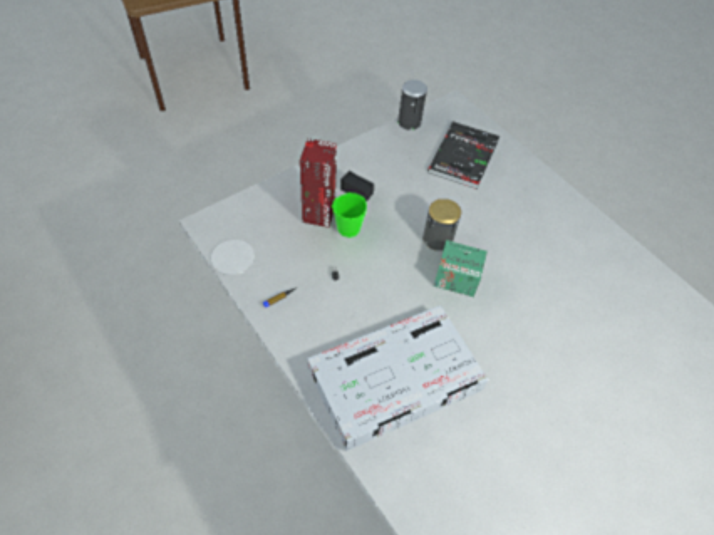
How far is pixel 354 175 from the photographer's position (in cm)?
149.6

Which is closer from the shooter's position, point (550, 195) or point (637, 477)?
point (637, 477)

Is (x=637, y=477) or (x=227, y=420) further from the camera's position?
(x=227, y=420)

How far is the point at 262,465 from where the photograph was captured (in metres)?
1.69

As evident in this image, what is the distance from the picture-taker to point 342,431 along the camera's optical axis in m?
1.09

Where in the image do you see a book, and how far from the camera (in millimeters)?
(463,155), 1588 millimeters

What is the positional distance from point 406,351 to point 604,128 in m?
1.86

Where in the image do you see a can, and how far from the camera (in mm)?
(441, 223), 1335 mm

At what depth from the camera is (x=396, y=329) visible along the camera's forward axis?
122.7 cm

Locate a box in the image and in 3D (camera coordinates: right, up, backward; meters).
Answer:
[460, 269], at (0.225, -0.005, -1.300)

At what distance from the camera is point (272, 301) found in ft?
4.26

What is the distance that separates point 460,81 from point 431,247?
158.3cm

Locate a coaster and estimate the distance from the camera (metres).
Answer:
(232, 257), 1.376 metres

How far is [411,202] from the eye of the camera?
150.6 centimetres

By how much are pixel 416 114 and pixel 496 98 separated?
4.017 ft

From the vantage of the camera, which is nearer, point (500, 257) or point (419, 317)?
point (419, 317)

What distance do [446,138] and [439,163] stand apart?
9.8 centimetres

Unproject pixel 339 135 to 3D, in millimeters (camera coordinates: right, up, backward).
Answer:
(-74, 553, -2513)

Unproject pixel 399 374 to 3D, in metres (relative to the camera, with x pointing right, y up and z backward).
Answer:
(0.085, -0.213, -1.167)

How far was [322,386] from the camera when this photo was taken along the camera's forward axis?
1.15 metres

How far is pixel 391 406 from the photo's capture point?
3.699 ft
